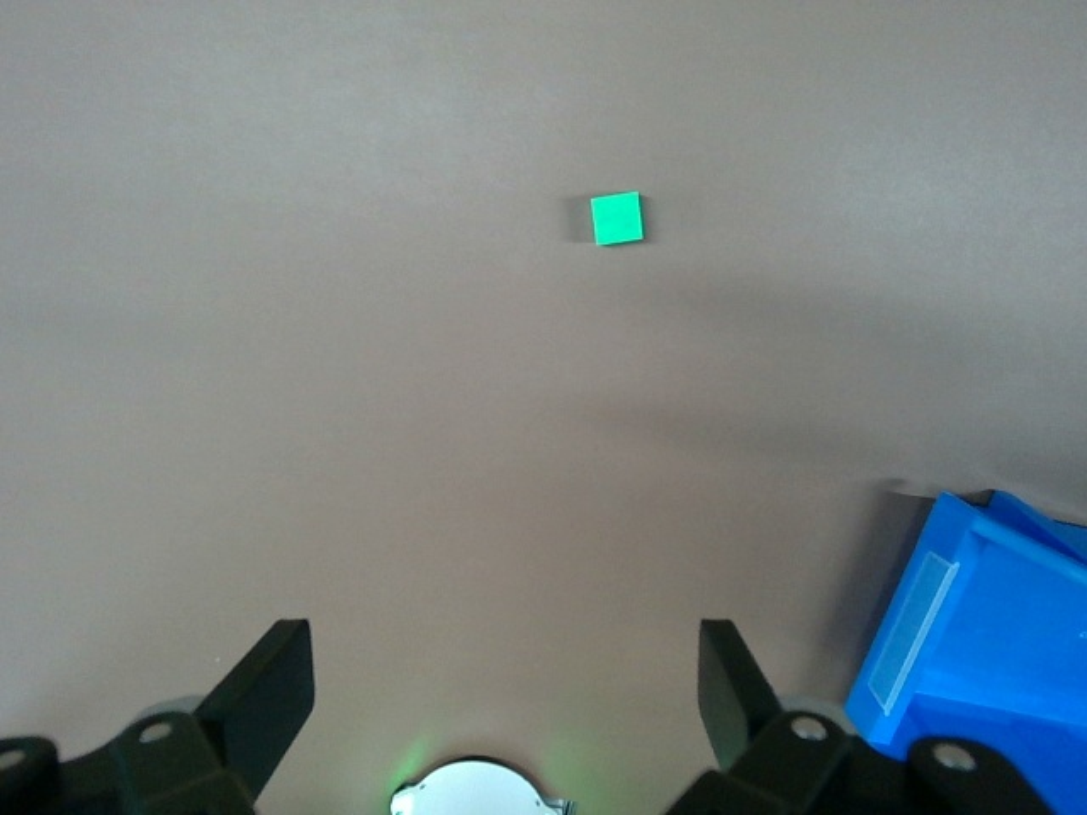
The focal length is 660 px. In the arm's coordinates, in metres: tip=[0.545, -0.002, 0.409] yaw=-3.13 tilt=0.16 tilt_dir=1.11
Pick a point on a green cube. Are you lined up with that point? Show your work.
Green cube: pixel (617, 219)
Where the gripper would land: (570, 377)
Offset right in the image ≈ 0.038 m
Offset up in the image ≈ 0.127 m
Image right, in the arm's axes = (cos(yaw), sin(yaw)) = (cos(-3.13), sin(-3.13)) = (-1.000, -0.012)
Image up, in the arm's axes = (-sin(yaw), cos(yaw)) = (0.012, -1.000)
Move = offset right * image right + offset up * image up = 0.038 * (-1.000, -0.012) + 0.127 * (0.012, -1.000) = (-0.036, -0.127) m
Goal = tip + move = (0.545, -0.002) + (-0.036, -0.127) = (0.509, -0.129) m
Distance to move = sqrt((-0.036)^2 + (-0.127)^2) = 0.132 m
Lined up (within 0.02 m)? 0.132 >= 0.02, so no
